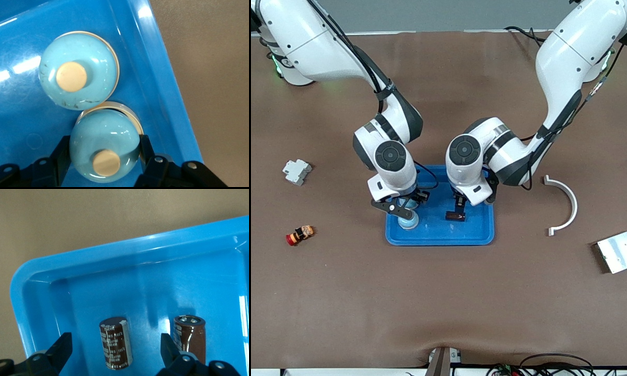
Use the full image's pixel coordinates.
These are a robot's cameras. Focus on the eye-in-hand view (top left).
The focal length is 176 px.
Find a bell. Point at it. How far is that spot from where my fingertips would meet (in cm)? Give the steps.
Where the fingertips would meet: pixel (105, 142), depth ≈ 16.4 cm
Bell: pixel (102, 150), depth ≈ 12.2 cm
Ahead = object depth − fingertip depth = 12.2 − 16.4 = -4.2 cm
Right of the fingertips ≈ 0.1 cm
Down from the fingertips ≈ -1.0 cm
Distance = √(ahead² + right² + down²) = √((-4.2)² + 0.1² + (-1.0)²) = 4.3 cm
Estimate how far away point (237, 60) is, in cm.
15.8
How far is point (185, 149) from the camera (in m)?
0.136
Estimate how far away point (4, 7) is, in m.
0.131
